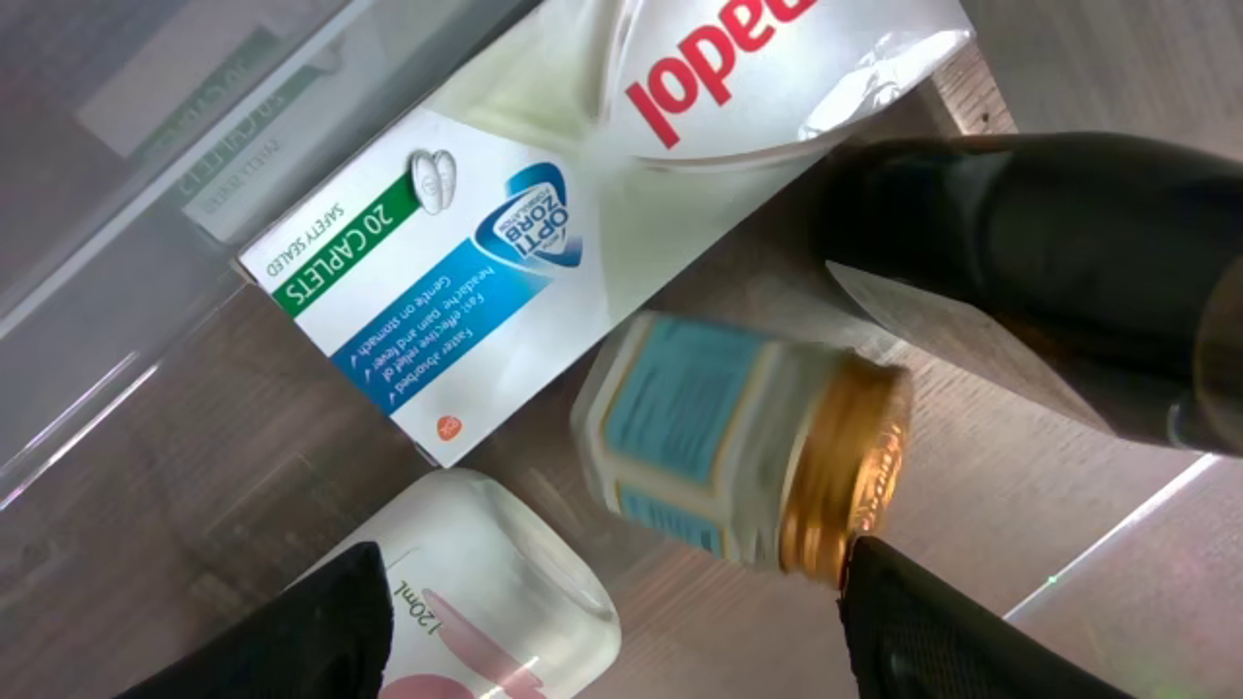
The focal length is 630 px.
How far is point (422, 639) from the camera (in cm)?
12.3
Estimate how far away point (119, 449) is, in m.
0.136
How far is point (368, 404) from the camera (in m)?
0.143
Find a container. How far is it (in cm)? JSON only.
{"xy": [744, 426], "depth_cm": 10.1}
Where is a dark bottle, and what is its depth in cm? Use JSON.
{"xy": [1069, 233], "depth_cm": 8.2}
